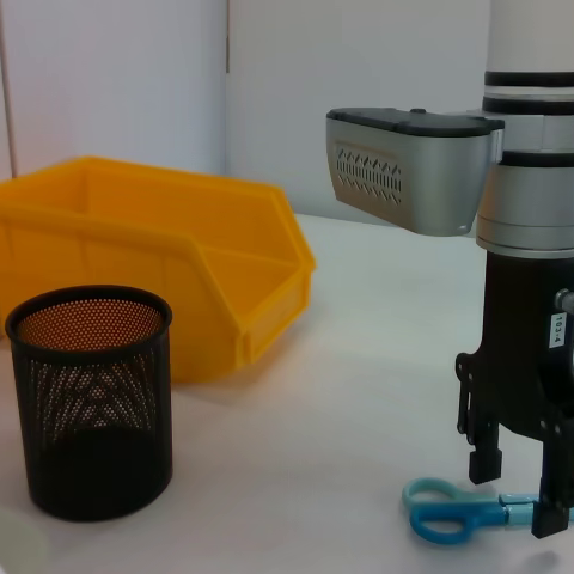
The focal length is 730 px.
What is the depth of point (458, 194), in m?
0.30
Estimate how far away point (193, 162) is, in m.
0.86
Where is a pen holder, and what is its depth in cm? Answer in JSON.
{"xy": [122, 395], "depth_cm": 37.5}
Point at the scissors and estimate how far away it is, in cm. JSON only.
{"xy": [474, 511], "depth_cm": 40.8}
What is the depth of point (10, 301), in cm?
54.8
